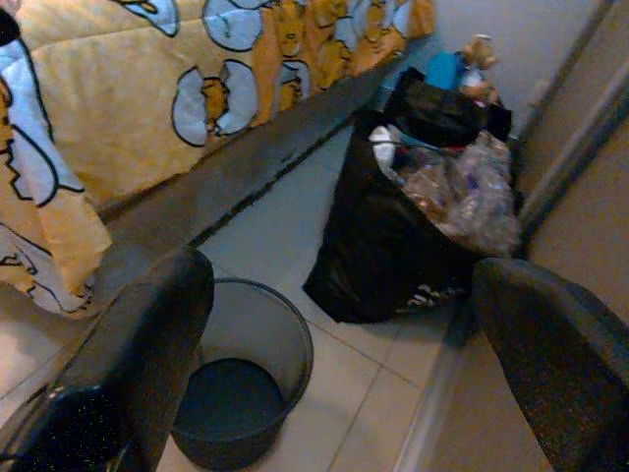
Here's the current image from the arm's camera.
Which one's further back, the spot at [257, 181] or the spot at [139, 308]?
I think the spot at [257, 181].

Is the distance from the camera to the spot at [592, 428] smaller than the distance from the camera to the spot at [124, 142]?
Yep

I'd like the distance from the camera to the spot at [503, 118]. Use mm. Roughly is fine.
Estimated at 1087mm.

